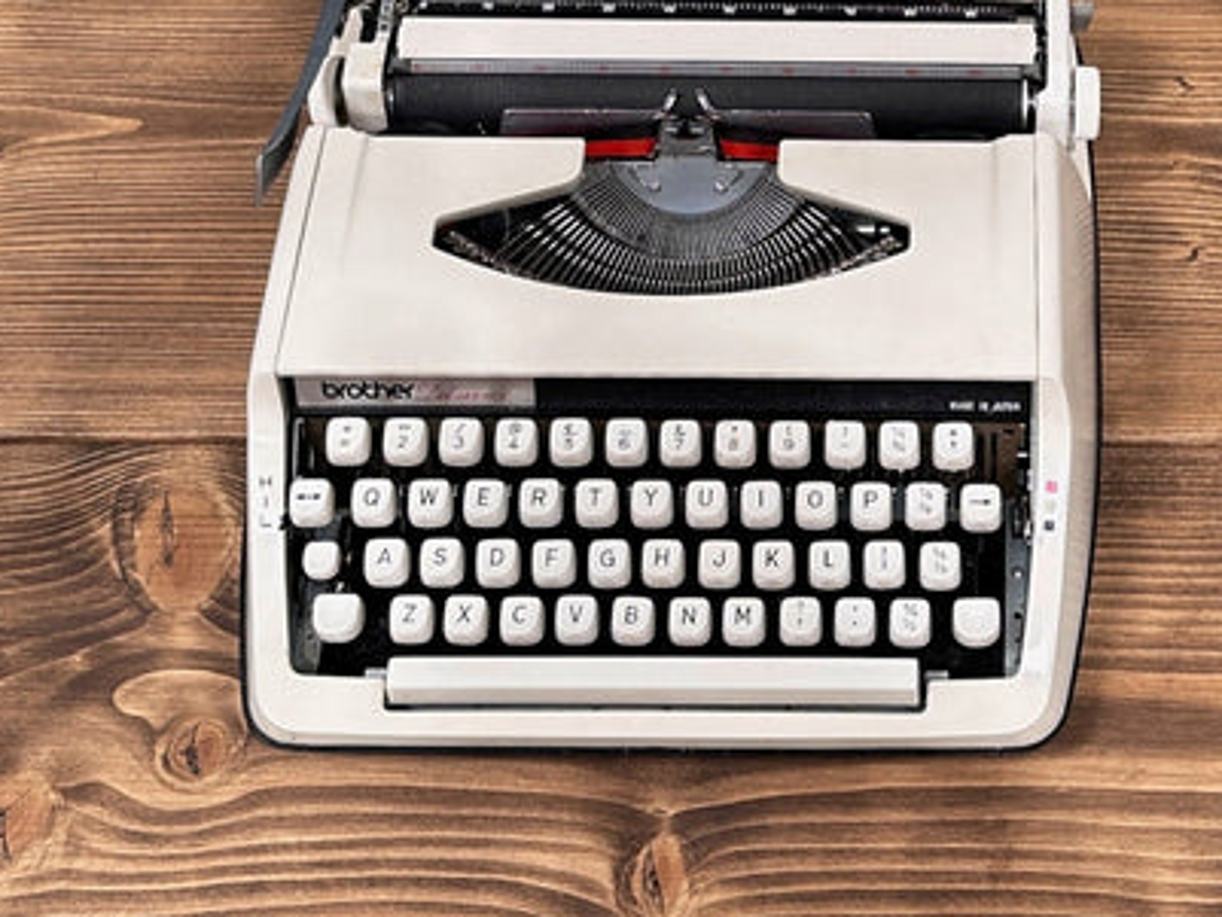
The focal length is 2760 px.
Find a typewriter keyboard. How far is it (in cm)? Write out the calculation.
Pixel: (665, 543)
Edge pixels: (291, 555), (1028, 537)
Apparent size = sqrt((1028 - 291)**2 + (555 - 537)**2) = 737 px
Physical size ~ 27.0 cm
Depth = focal length * physical size / apparent size = 2760 * 27.0 / 737 = 101.1 cm
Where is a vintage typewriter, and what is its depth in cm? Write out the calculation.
Pixel: (678, 361)
Edge pixels: (254, 504), (1089, 230)
Apparent size = sqrt((1089 - 254)**2 + (504 - 230)**2) = 879 px
Physical size ~ 32.5 cm
Depth = focal length * physical size / apparent size = 2760 * 32.5 / 879 = 102.0 cm
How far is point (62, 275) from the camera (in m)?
1.111
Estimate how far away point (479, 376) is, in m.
1.011
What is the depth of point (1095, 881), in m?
0.992
